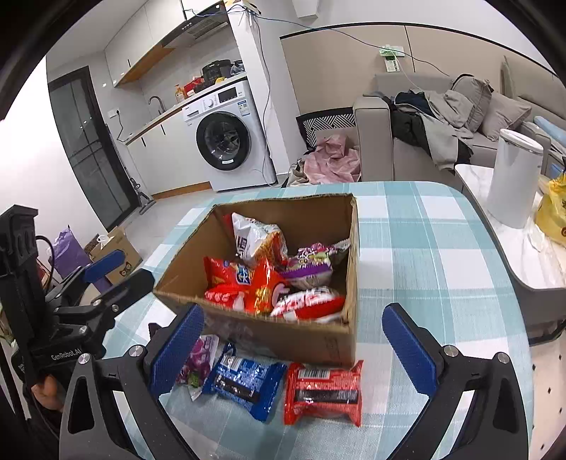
The actual distance between the spot at pixel x=283, y=80 and the spot at pixel x=227, y=133 is close to 2.5 feet.
Seen from the camera, the spot at pixel x=283, y=80 lies at a depth of 5.4 feet.
From the look of it, the spot at pixel x=393, y=110 is 3.7 feet from the camera.
A string stretched from the spot at pixel x=317, y=66 to the spot at pixel x=393, y=110 would measure 4.1 feet.
From the lens, the spot at pixel x=288, y=300 is about 0.7 feet away.
Depth-wise, of the spot at pixel x=227, y=133 and the spot at pixel x=246, y=316, the nearer is the spot at pixel x=246, y=316.
